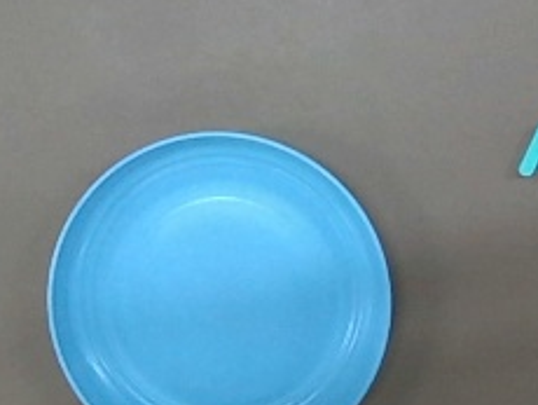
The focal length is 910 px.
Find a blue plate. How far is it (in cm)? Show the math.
Pixel: (221, 300)
Endpoints: (47, 301), (394, 301)
Apparent span = 394 - 47 = 347 px
Actual span ~ 20.0 cm
Distance from the camera = focal length * actual span / apparent span = 910 * 20.0 / 347 = 52.4 cm
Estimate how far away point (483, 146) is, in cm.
53.7
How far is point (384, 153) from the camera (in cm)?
53.9
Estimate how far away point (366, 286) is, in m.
0.528
